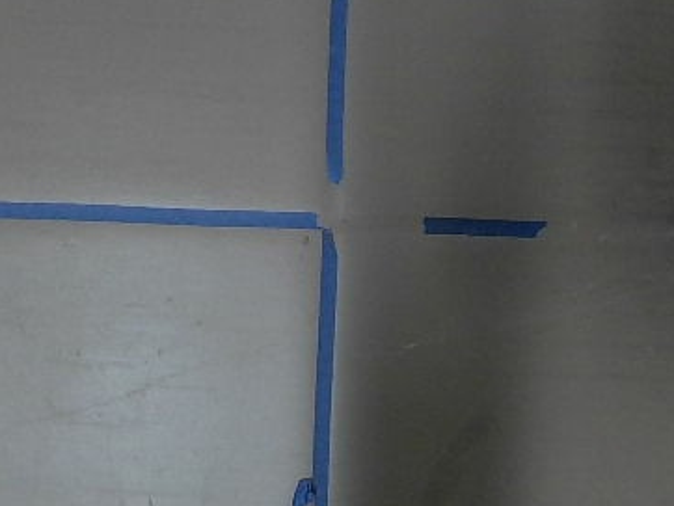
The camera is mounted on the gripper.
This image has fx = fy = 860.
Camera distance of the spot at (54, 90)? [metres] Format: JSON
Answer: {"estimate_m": 0.511}
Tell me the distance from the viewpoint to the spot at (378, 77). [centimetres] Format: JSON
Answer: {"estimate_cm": 51.4}
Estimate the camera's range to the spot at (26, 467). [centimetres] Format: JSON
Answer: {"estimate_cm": 52.8}
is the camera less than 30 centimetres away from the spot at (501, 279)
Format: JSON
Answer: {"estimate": false}
